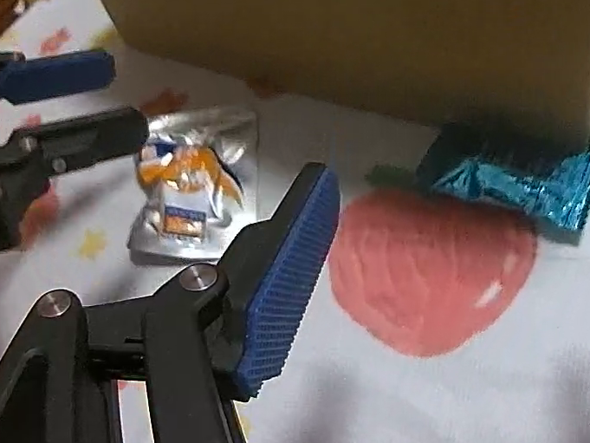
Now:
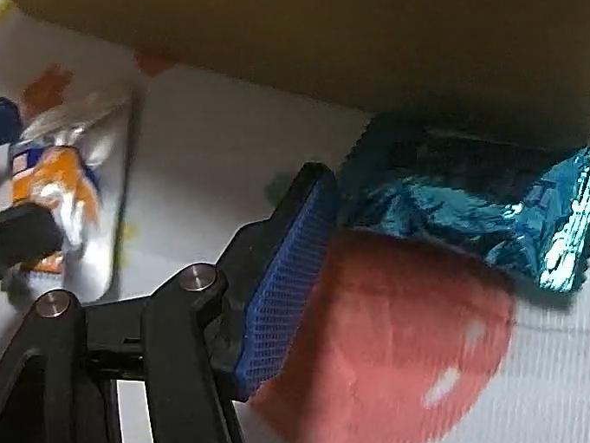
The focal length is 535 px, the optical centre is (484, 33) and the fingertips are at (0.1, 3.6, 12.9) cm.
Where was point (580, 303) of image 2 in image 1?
[585, 241]
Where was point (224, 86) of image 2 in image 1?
[329, 108]
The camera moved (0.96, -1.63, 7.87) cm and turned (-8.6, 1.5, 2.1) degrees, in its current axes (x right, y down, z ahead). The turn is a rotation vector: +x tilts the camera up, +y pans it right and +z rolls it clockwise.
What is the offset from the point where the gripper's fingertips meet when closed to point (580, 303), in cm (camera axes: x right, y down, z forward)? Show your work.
In image 1: (585, 241)
Lens distortion: large, but it mostly cancels out here
With the camera's turn undone = (585, 241) rotated by (8.6, -1.5, -2.1) degrees = (572, 149)
Parallax in y = 149 - 303 = -154 px
Pixels from centre = 149 - 33 = 116 px
Depth = (focal length * move down - pixels from centre * move ahead) / parallax = (535 * (-1.63) - 116 * 7.87) / (-154) = (-872.05 - 912.92) / (-154) = -1784.97 / (-154) = 11.6 cm
Right of the camera ~ 2.3 cm
Down from the camera ~ 6.5 cm
From the fingertips = (right, down, depth) - fingertips = (2.3, 6.5, 11.6) - (0.1, 3.6, 12.9) = (2.2, 2.9, -1.3) cm
If I closed now, would that point be between the fingertips? no
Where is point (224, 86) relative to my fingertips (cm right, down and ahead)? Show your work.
In image 1: (329, 108)
Lens distortion: too large to triangulate
Estimated depth ~ 16.7 cm
Right of the camera ~ -8.9 cm
Down from the camera ~ 1.8 cm
From the fingertips = (right, down, depth) - fingertips = (-8.9, 1.8, 16.7) - (0.1, 3.6, 12.9) = (-9.0, -1.8, 3.8) cm
If I closed now, would that point be between the fingertips? no
